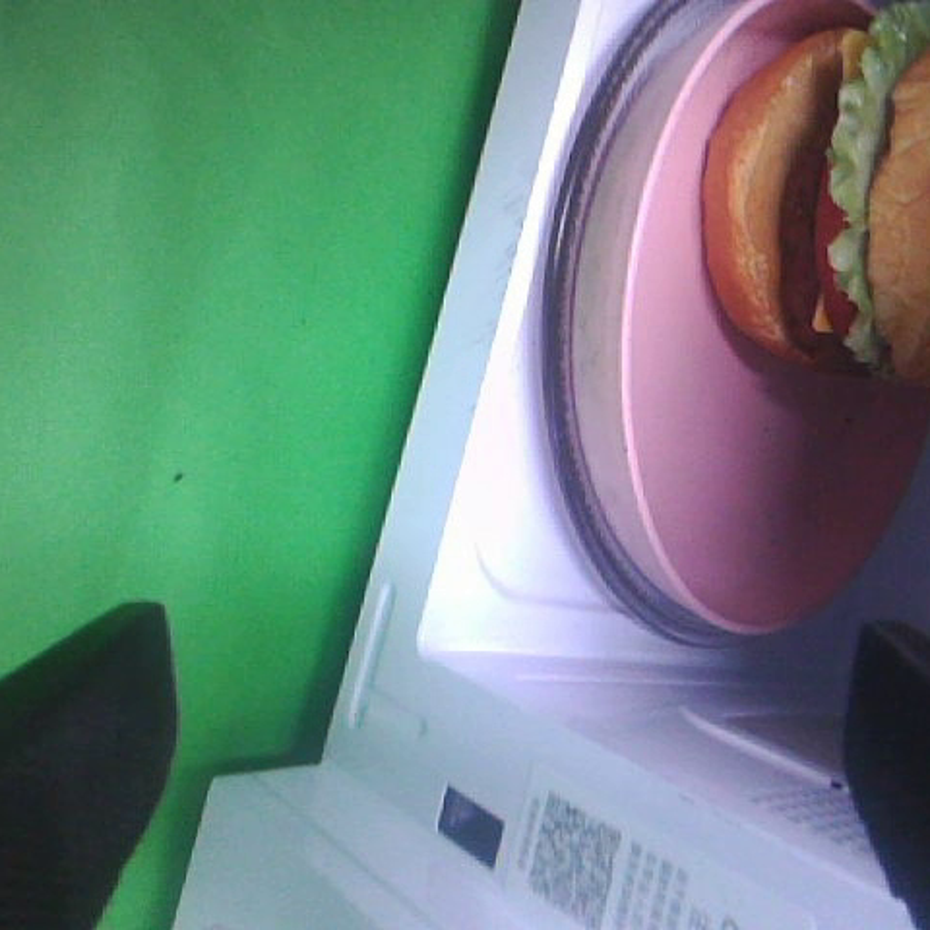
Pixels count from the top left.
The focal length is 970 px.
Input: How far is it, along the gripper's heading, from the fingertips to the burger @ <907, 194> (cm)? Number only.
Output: 17.0
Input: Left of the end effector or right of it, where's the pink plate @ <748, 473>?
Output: right
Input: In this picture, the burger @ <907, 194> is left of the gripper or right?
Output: right
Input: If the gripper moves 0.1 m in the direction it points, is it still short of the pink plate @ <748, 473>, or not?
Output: Yes.
